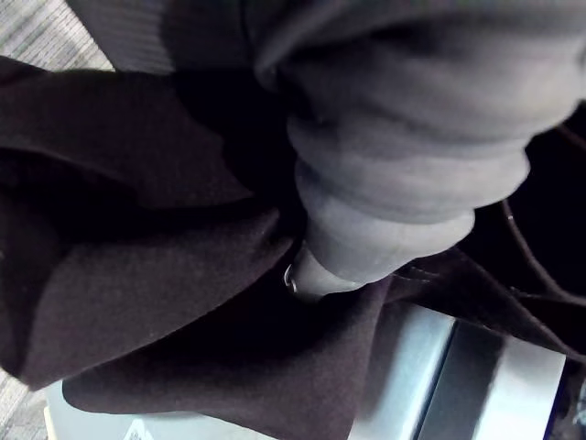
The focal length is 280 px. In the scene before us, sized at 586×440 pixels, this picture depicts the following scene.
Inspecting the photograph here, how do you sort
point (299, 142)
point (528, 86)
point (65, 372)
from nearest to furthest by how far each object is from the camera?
point (528, 86), point (299, 142), point (65, 372)

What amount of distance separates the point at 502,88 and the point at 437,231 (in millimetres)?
32

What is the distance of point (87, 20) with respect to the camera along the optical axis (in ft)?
0.33

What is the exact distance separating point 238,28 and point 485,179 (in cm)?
7.3

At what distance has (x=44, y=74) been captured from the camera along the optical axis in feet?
0.32

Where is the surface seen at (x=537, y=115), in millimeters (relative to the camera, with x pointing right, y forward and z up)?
(39, 46, 19)

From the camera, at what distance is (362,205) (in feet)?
0.21

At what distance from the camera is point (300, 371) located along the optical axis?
9.1 cm

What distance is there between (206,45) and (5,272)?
103 millimetres

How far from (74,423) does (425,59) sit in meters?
0.20

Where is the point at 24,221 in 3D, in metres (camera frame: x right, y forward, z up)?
(-0.094, 0.093, 0.003)

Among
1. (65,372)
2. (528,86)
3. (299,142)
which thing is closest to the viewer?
(528,86)

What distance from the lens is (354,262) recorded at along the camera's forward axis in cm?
7.0

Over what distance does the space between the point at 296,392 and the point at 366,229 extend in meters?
0.06

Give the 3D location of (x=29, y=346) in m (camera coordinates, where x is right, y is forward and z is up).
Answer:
(-0.088, 0.088, -0.038)

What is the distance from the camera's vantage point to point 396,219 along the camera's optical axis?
0.208 ft

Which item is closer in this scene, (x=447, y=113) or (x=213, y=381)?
(x=447, y=113)

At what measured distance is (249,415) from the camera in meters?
0.09

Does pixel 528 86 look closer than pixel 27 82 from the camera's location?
Yes

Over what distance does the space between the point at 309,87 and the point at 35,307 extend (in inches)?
4.17

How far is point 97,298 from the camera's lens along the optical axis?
8.4cm

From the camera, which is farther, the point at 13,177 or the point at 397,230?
the point at 13,177

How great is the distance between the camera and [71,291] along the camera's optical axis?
0.09 metres
